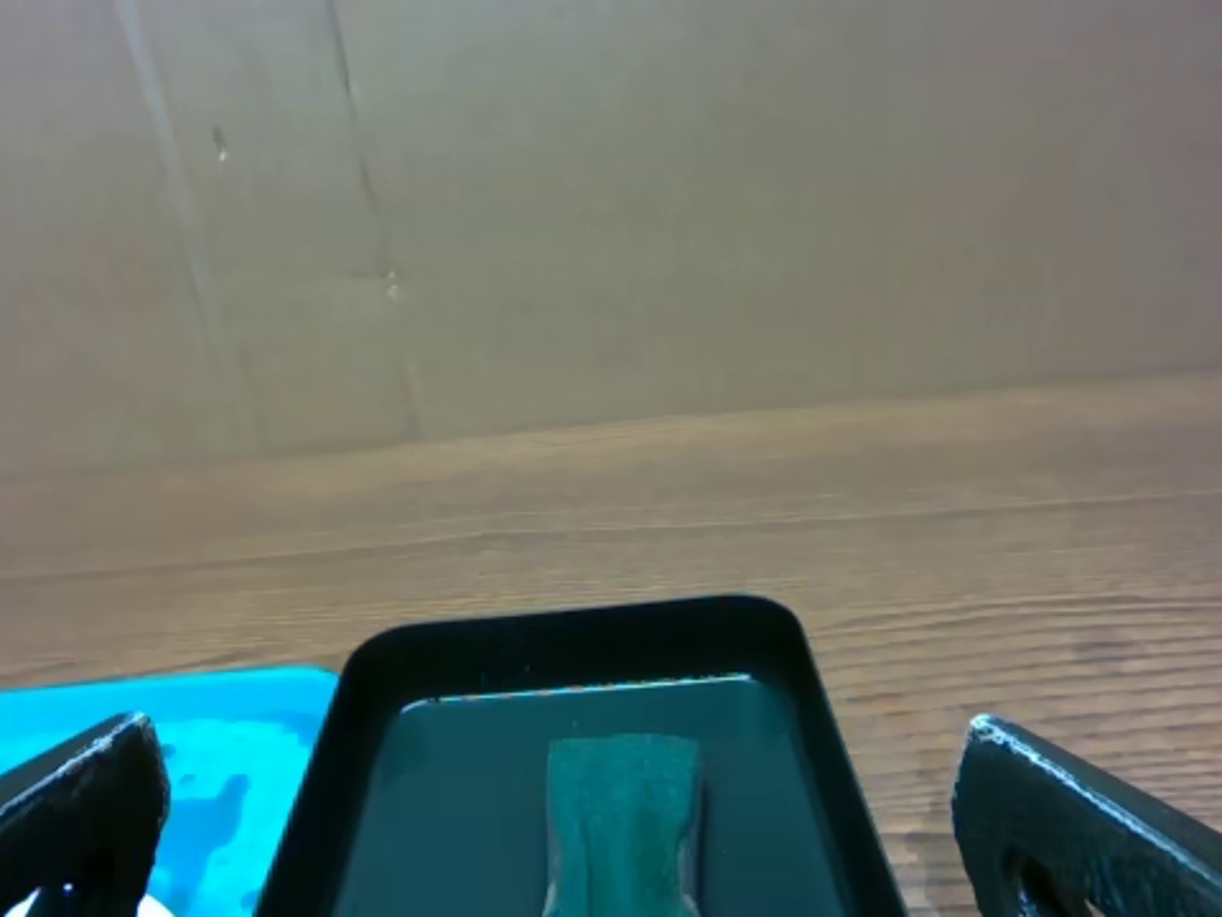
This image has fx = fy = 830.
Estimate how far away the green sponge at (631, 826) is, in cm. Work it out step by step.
Actual span ≈ 4.9 cm
Edges: (551, 824), (699, 829)
Span in pixels = √((699 - 551)² + (829 - 824)²) = 148 px
Distance from the camera = focal length × actual span / span in pixels = 830 × 4.9 / 148 = 27.5 cm
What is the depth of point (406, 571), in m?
0.48
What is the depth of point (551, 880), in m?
0.26
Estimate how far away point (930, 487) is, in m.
0.49
